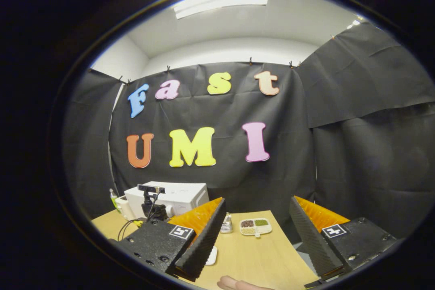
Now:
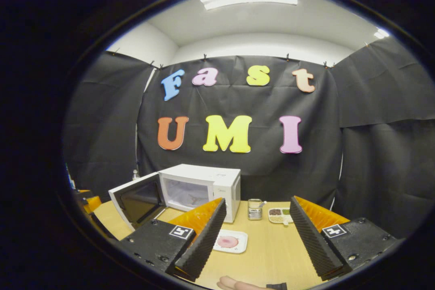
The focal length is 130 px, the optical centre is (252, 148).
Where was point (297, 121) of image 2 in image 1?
[262, 127]
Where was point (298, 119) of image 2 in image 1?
[262, 125]
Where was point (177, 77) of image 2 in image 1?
[142, 92]
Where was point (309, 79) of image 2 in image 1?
[273, 81]
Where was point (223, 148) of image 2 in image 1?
[189, 162]
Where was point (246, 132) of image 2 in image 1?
[210, 144]
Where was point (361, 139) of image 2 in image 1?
[334, 137]
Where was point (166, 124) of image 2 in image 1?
[134, 142]
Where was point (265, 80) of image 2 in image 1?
[226, 87]
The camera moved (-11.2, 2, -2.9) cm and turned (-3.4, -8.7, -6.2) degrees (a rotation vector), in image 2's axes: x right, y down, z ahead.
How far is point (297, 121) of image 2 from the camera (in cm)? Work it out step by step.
In image 1: (262, 127)
Lens distortion: too large to triangulate
Depth by eye ≈ 89.6 cm
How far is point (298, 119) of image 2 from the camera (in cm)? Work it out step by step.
In image 1: (262, 125)
Lens distortion: too large to triangulate
Depth by eye ≈ 89.5 cm
